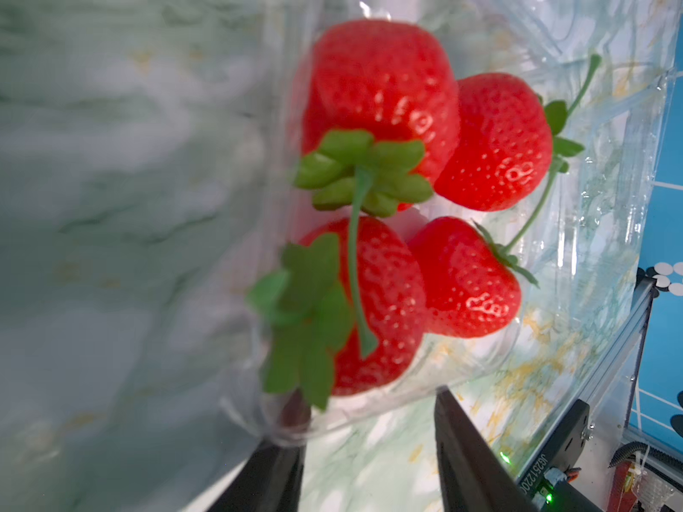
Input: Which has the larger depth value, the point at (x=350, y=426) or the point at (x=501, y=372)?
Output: The point at (x=501, y=372).
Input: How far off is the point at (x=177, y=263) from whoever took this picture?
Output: 2.8in.
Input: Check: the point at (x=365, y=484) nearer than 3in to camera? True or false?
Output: False.
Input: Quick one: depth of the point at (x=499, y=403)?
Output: 7.2in.
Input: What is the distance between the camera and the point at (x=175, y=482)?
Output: 3.3in.
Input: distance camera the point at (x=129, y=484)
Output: 3.1in.
